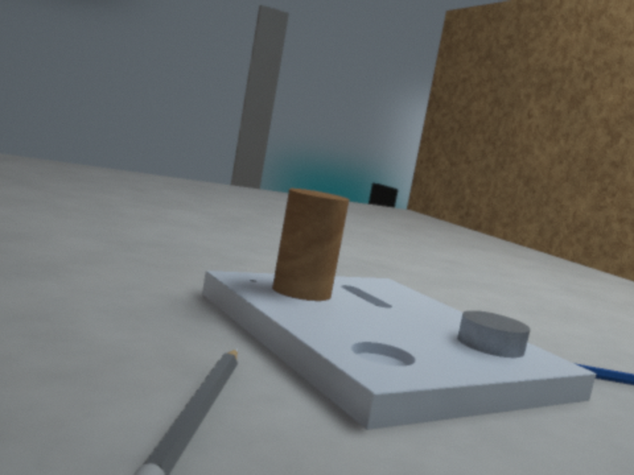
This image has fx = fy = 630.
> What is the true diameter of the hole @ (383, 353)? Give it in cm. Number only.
3
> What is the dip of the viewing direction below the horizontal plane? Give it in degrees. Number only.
9
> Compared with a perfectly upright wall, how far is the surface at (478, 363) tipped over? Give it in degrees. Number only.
90
